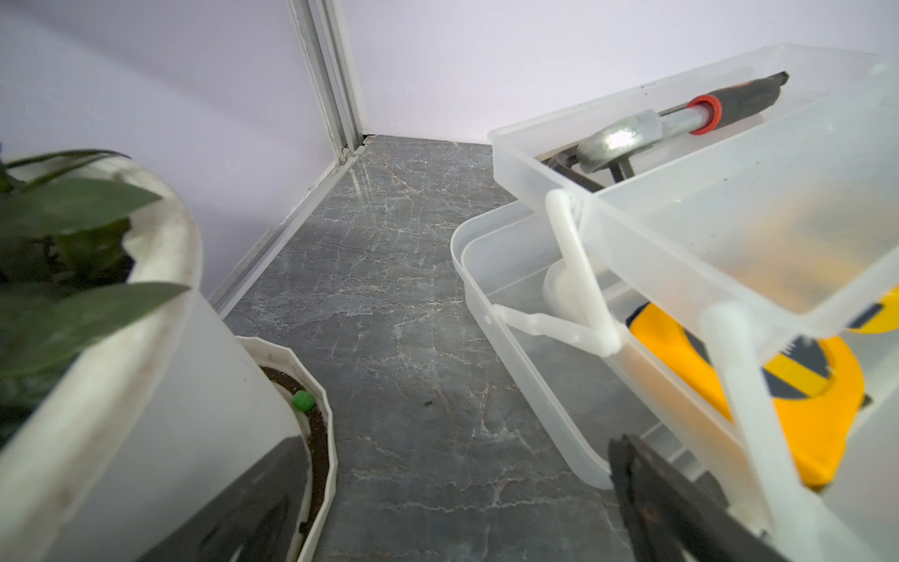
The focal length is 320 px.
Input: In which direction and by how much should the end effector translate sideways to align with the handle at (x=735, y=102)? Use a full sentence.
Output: Measured sideways from the fingers, the position of the handle at (x=735, y=102) is 14.0 centimetres right.
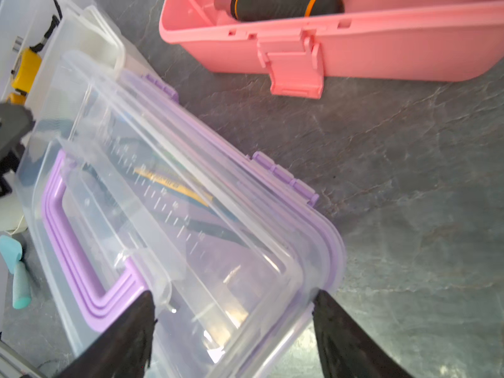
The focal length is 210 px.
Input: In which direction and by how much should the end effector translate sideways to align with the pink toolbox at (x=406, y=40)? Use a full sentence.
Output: Measured sideways from the fingers, the position of the pink toolbox at (x=406, y=40) is 10.5 centimetres right.
